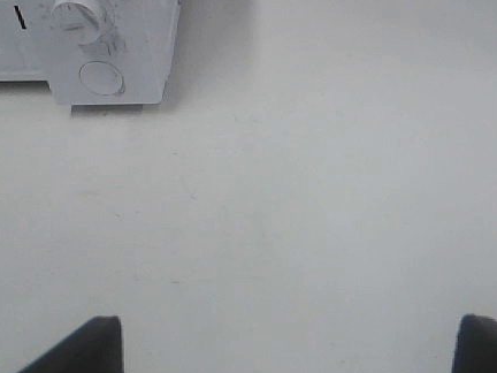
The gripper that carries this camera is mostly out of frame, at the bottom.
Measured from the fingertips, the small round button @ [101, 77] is 0.425 m away.
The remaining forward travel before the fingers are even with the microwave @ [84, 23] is 0.351 m.
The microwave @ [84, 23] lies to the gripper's left.
